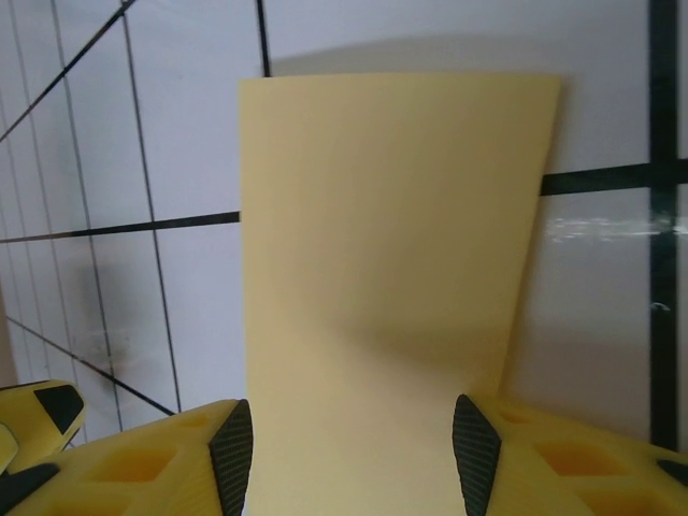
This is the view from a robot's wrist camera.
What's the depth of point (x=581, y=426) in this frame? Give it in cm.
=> Looks like 7.3 centimeters.
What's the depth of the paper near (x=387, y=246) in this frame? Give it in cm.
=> 10.7 centimeters or so.
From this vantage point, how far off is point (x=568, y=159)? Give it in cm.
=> Its depth is about 7.8 centimeters.
